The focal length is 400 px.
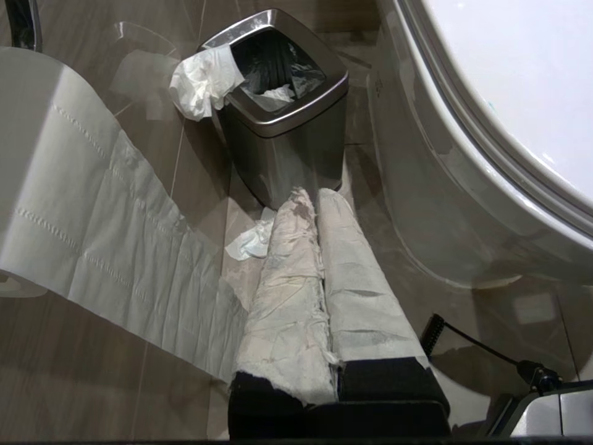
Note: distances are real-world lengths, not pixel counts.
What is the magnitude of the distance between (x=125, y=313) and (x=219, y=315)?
17.8 cm

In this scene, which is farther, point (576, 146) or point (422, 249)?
point (422, 249)

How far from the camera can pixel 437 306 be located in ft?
2.344

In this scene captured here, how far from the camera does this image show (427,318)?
70.8cm

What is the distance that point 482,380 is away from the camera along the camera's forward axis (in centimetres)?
65.5

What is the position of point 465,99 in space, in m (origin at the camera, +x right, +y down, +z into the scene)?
(0.153, -0.112, 0.370)

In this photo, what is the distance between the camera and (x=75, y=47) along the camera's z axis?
1.097 ft

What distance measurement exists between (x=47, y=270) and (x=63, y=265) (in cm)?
1.0

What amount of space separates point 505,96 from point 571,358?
1.721 feet

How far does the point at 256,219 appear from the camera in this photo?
0.832 m

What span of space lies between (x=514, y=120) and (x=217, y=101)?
420 millimetres

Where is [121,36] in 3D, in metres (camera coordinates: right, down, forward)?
(-0.183, -0.195, 0.409)

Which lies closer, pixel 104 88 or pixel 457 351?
pixel 104 88

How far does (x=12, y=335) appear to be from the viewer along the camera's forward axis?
10.01 inches

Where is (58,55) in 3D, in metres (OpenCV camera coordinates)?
(-0.193, -0.136, 0.315)

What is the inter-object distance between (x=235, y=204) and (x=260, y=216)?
0.069 meters

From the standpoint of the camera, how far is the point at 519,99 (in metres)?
0.349

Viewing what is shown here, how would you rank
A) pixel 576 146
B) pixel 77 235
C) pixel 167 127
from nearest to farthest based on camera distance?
1. pixel 77 235
2. pixel 576 146
3. pixel 167 127

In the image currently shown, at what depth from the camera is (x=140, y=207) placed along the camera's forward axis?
0.787 ft

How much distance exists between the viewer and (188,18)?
0.599m

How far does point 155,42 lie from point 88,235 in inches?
15.24

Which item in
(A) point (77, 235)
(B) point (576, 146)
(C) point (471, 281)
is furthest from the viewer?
(C) point (471, 281)
